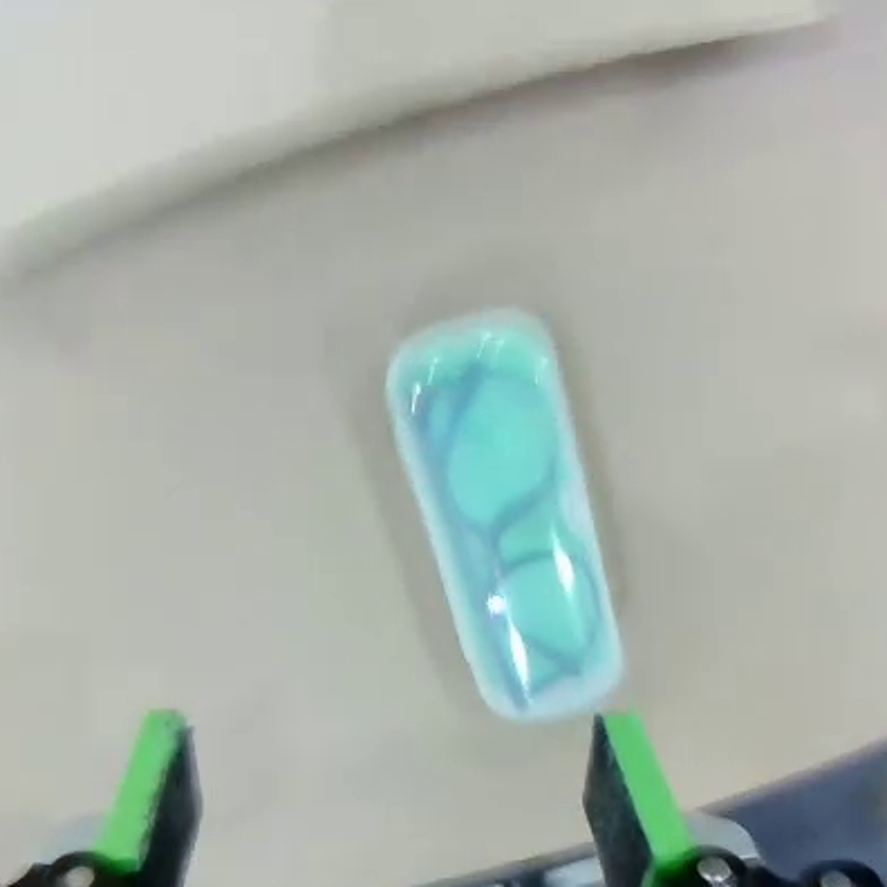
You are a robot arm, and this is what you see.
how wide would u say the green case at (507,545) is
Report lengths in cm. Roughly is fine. Around 6 cm.
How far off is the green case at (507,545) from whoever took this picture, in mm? Around 304 mm.
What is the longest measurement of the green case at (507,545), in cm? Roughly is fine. Around 16 cm.
